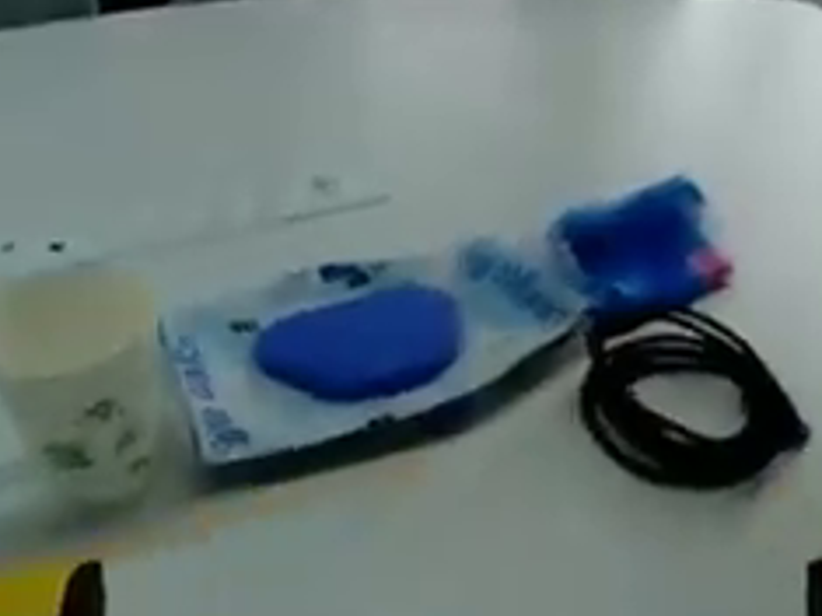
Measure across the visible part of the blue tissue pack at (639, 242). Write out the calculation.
True size ≈ 7.3 cm
Endpoints: (624, 197), (661, 307)
Size in the image = √((661 − 624)² + (307 − 197)²) = 116 px
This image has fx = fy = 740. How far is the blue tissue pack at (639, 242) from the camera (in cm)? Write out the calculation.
Depth = focal length × true size / size in the image = 740 × 7.3 / 116 = 46.6 cm
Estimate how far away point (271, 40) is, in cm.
81.8
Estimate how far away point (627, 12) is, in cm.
114.2
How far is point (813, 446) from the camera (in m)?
0.338
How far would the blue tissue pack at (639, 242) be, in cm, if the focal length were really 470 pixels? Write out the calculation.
Depth = focal length × true size / size in the image = 470 × 7.3 / 116 = 29.6 cm
